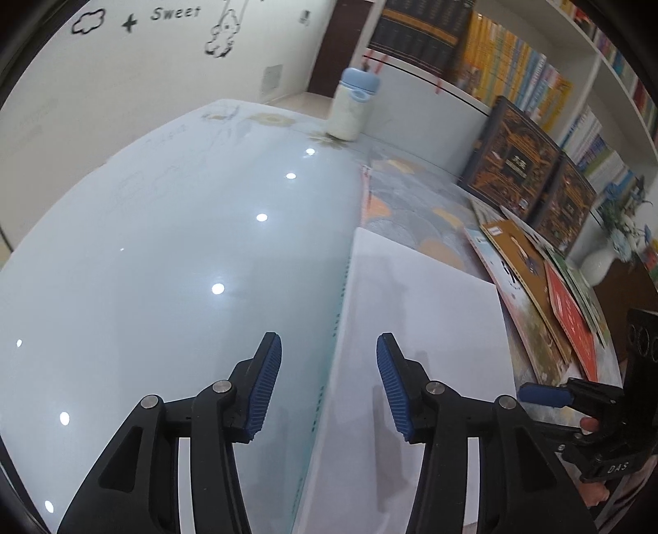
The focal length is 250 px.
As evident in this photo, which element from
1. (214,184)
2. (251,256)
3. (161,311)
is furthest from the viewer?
(214,184)

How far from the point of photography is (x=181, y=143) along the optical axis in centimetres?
27.9

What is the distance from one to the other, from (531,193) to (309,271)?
55.2 cm

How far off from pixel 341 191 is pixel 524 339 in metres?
0.264

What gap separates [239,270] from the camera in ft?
0.582

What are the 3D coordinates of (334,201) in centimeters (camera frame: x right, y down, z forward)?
(0.9, -7.9, 26.7)

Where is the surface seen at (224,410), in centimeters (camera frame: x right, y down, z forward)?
(-3.2, 4.3, 6.6)

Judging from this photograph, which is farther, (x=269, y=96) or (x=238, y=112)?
(x=269, y=96)

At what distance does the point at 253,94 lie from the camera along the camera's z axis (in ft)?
6.362

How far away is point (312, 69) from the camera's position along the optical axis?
2933 mm

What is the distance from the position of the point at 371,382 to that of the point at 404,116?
1.655 ft

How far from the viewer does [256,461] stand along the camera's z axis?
0.331 feet

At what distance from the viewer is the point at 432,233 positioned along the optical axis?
27.3cm

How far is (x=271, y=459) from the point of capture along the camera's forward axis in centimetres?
10.3

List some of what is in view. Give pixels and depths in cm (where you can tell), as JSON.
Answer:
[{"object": "pale table", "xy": [164, 267], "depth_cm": 16.0}, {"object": "full bookshelf", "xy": [513, 61]}, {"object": "blue-lidded white bottle", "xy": [353, 107], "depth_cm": 35.0}, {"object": "plain white book", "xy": [415, 328], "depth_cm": 16.6}, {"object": "mat", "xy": [411, 197], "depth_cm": 31.8}]

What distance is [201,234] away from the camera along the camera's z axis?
18.9 cm

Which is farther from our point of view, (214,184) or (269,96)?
(269,96)

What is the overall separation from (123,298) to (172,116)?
1.634 meters
